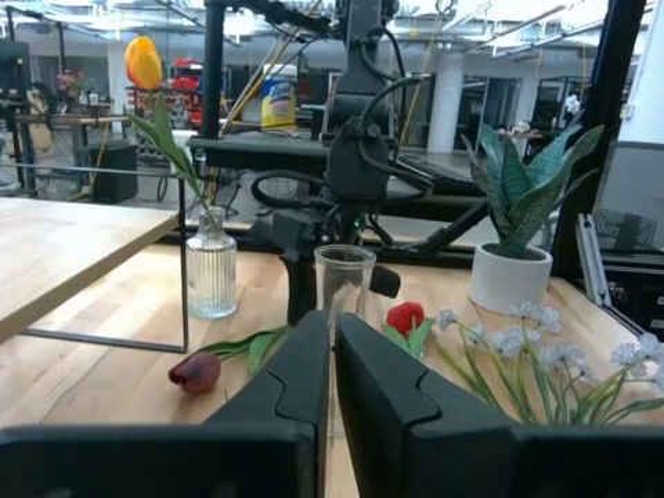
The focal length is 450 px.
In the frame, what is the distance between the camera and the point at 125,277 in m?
0.61

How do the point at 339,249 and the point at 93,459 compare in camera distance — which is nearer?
the point at 93,459

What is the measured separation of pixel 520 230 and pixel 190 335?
0.44 m

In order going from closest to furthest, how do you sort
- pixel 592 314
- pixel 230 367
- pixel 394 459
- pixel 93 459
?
pixel 93 459 → pixel 394 459 → pixel 230 367 → pixel 592 314

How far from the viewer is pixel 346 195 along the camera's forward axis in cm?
41.9

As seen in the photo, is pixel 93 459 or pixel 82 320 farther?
pixel 82 320

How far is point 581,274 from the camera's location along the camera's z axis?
743mm

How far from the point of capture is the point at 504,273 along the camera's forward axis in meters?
0.60

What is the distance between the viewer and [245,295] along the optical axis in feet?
1.94

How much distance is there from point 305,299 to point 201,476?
441 mm

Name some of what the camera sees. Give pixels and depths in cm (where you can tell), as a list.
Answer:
- clear empty vase [345, 282]
- ribbed vase [213, 266]: 50.3 cm

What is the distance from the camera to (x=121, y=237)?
33.4 cm

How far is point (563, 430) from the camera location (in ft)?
0.12

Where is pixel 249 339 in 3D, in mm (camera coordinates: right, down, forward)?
(-88, 96, 469)

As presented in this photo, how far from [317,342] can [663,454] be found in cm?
5.6

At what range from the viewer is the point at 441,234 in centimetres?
75.2

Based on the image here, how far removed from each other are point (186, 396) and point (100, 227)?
0.16 metres

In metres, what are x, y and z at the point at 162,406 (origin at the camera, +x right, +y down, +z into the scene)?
(-0.139, 0.128, 0.353)
